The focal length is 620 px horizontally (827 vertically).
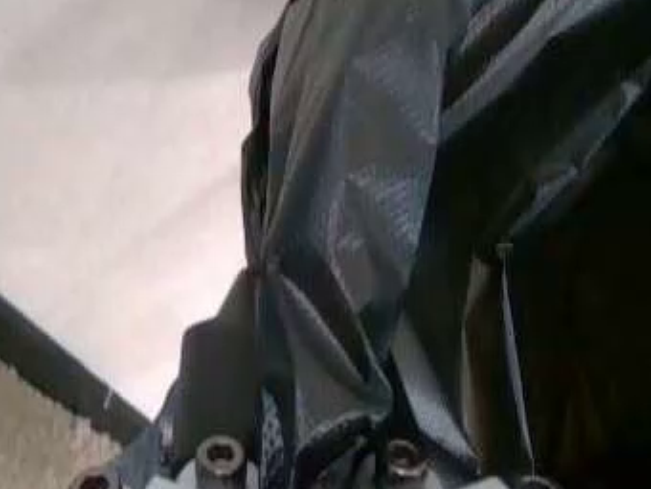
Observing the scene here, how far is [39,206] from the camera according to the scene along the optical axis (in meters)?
0.43

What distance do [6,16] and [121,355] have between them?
11.41 inches

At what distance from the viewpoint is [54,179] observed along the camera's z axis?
418 millimetres

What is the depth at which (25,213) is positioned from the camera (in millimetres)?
435

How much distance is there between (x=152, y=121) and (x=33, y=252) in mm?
144

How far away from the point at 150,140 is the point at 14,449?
0.910ft

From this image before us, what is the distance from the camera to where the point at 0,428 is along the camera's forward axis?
1.686 feet

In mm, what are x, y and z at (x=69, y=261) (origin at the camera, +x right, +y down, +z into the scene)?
(-205, 10, 475)

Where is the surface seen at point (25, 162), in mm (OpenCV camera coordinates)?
(-205, -43, 403)

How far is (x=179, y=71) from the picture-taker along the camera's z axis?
38.0 cm

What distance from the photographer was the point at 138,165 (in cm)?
42.4

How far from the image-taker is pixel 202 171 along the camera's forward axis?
435 millimetres

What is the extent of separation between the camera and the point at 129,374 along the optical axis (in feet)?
1.93

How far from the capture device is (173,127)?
407mm

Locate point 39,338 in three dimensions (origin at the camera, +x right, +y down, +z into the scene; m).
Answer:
(-0.259, 0.063, 0.529)
